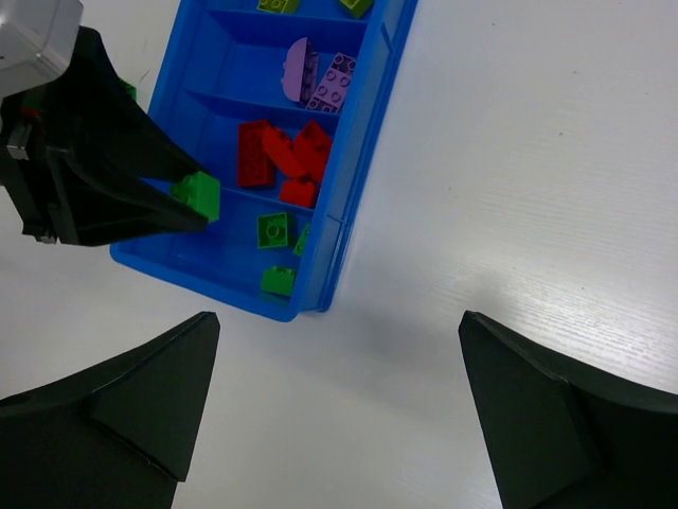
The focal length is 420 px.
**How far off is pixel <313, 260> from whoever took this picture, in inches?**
12.5 inches.

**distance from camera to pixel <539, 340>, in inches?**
13.4 inches.

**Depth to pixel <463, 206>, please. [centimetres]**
36.7 centimetres.

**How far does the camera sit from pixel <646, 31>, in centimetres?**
33.5 centimetres.

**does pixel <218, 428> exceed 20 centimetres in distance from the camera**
Yes.

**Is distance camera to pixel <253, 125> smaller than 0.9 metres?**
Yes.

